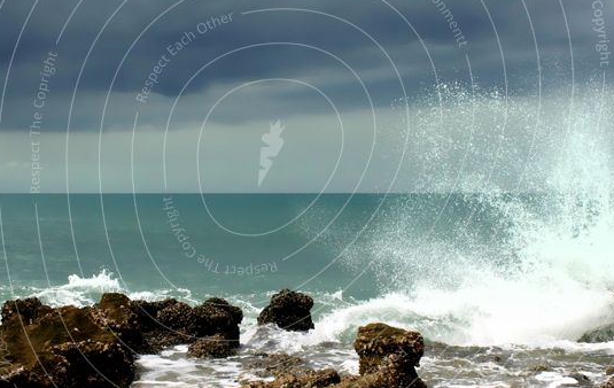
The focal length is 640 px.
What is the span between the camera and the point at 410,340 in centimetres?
1393

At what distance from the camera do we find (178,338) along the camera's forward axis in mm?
19645

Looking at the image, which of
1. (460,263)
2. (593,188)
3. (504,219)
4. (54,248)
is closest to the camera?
(593,188)

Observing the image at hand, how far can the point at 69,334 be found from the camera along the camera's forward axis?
1532cm

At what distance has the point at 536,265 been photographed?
27799 millimetres

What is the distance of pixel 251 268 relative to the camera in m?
51.5

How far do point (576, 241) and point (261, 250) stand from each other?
4014cm

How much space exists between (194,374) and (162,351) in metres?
2.54

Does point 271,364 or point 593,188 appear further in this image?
point 593,188

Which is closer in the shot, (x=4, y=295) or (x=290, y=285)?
(x=4, y=295)

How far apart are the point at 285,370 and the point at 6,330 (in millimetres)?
7185

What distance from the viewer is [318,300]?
3459cm

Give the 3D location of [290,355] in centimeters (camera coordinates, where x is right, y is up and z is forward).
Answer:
(-48, -474, 1873)

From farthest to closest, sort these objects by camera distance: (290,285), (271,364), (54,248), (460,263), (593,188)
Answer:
(54,248), (290,285), (460,263), (593,188), (271,364)

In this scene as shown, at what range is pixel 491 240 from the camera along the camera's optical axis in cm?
5110

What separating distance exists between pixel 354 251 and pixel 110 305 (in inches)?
1568

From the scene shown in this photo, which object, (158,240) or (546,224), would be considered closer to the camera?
(546,224)

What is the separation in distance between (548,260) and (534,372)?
39.7ft

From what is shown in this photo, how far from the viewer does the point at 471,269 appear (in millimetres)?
31536

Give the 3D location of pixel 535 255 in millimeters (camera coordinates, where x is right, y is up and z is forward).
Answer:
(9979, -2690, 28542)

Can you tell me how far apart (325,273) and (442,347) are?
26.0 metres

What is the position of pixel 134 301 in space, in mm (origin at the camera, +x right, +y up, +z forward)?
(-5610, -3498, 20443)

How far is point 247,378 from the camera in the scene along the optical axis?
16022 millimetres
